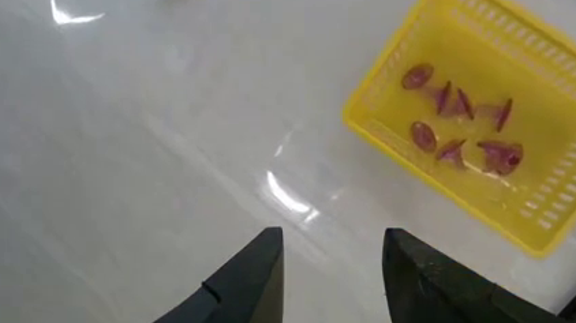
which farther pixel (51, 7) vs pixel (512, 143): pixel (51, 7)
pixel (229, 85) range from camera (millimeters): 352
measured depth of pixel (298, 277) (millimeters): 348
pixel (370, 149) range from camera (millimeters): 333
